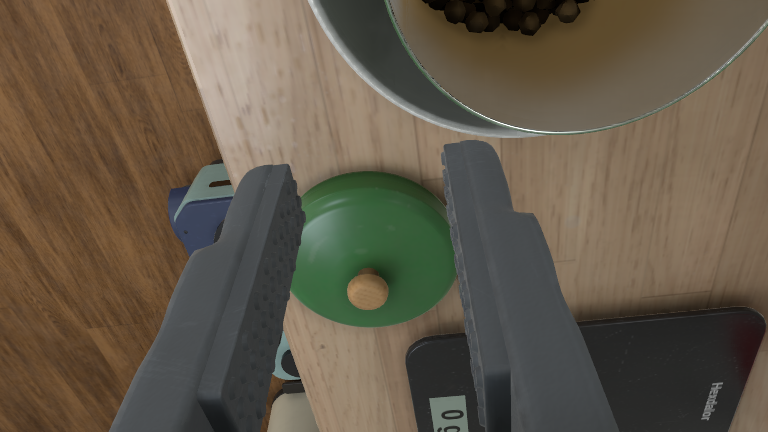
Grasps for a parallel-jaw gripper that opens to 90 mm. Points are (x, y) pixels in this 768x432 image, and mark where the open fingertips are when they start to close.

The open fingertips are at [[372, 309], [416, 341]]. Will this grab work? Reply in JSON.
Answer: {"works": false, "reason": "misses"}

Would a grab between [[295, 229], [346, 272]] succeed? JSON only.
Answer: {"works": false, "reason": "finger_hits_object"}

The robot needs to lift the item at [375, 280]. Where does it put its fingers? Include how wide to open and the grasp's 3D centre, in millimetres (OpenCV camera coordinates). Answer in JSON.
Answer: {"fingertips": [[327, 274], [408, 275]], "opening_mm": 43, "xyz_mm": [-8, 31, 291]}

